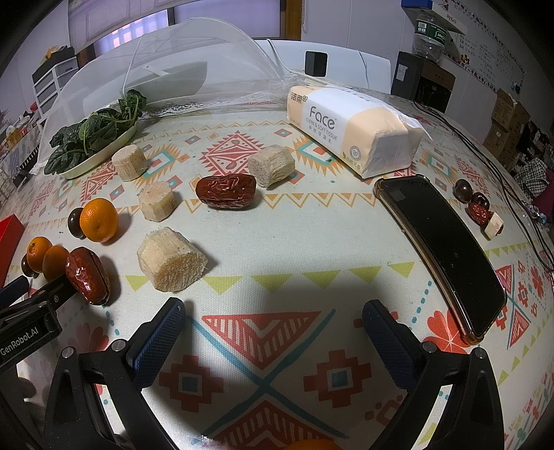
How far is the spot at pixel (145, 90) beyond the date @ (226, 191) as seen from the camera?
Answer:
3.7 inches
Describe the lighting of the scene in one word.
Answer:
bright
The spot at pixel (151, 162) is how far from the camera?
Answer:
8.1 inches
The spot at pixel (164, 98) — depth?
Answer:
10.4 inches
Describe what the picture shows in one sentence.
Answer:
A black gripper reaches over a table with a patterned tablecloth holding small fruits, pale chunks, a tissue pack, a black phone and a plate of leafy greens.
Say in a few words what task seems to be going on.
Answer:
picking up or sorting small food items
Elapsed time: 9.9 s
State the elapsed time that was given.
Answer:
9.9 s
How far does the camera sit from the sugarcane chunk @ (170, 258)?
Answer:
3.9 inches
